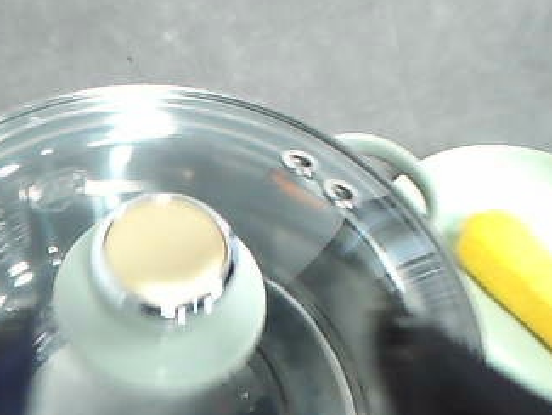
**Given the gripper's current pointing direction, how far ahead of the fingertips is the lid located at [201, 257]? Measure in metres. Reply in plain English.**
Along the tool axis, the lid located at [201, 257] sits beyond the tool tip by 0.094 metres.

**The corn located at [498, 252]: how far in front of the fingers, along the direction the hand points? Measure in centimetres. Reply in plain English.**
In the gripper's forward direction, the gap from the tips to the corn located at [498, 252] measures 27.7 centimetres.

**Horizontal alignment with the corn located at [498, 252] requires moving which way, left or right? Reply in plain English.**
In the photo, the corn located at [498, 252] is found to the right of the gripper.

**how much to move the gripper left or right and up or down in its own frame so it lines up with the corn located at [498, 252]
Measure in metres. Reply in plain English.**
The sideways and vertical offset from the gripper's axis to the corn located at [498, 252] is 0.163 metres right and 0.124 metres down.

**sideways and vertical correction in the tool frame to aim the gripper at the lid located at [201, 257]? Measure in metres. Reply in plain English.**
The sideways and vertical offset from the gripper's axis to the lid located at [201, 257] is 0.002 metres left and 0.035 metres down.

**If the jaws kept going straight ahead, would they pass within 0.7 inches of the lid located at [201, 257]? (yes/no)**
No.

